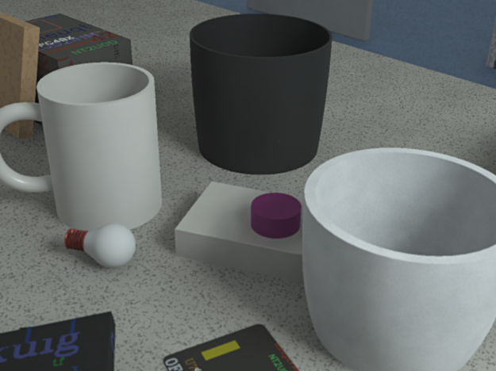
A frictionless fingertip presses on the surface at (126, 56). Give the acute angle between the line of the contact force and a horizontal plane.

0 deg.

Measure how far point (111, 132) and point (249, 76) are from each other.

10.3 cm.

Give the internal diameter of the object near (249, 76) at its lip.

9.6 cm.

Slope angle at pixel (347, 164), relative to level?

89 deg.

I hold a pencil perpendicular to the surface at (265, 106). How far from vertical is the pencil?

88 deg.

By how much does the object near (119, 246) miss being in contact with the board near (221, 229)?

2.2 cm.

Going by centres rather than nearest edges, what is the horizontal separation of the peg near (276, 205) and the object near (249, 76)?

13.6 cm.

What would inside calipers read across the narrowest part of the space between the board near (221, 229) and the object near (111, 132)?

2.9 cm.

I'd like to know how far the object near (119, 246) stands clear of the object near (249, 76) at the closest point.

11.1 cm.

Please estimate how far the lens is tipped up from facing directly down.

59 deg.

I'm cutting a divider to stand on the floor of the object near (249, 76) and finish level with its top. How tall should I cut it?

8.5 cm.

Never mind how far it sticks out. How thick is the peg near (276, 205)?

2.8 cm.

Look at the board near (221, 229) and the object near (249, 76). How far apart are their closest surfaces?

4.6 cm.

